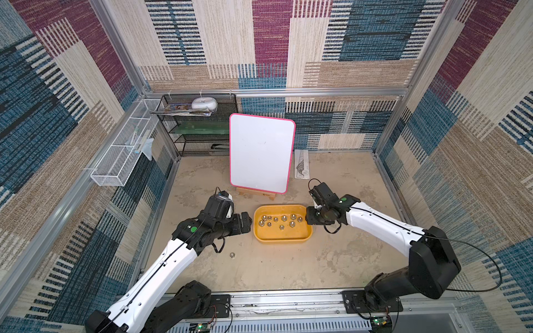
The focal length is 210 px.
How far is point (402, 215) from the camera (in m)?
1.009
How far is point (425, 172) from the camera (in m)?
0.893
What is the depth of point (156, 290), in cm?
42.3
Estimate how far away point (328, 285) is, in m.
0.793
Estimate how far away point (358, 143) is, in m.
1.233
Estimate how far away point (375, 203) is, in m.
1.016
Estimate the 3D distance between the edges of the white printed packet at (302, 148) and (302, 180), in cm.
20.9
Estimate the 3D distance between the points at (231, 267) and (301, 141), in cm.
75.5
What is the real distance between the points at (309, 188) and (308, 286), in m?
0.387
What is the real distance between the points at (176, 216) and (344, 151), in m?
0.979
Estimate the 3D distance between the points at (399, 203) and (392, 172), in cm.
17.3
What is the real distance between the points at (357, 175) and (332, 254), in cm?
46.5
